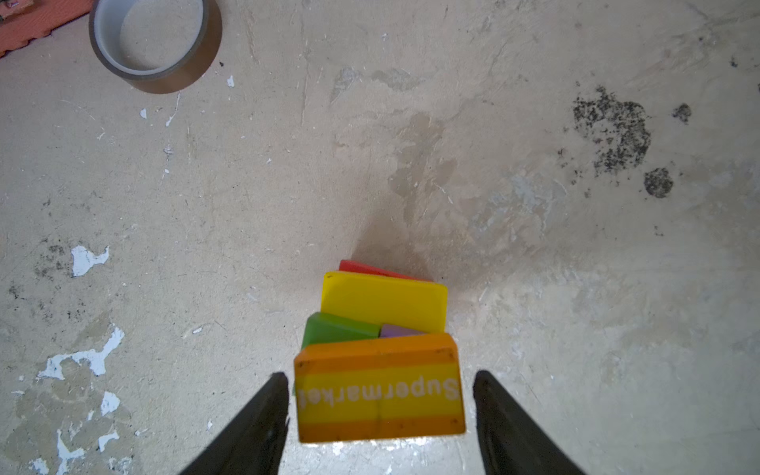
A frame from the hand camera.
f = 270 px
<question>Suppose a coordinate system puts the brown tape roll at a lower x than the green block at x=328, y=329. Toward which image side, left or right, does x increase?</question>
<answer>Right.</answer>
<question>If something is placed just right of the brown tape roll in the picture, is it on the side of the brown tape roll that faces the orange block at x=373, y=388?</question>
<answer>Yes.</answer>
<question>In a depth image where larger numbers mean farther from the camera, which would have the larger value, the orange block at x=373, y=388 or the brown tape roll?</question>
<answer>The brown tape roll.</answer>
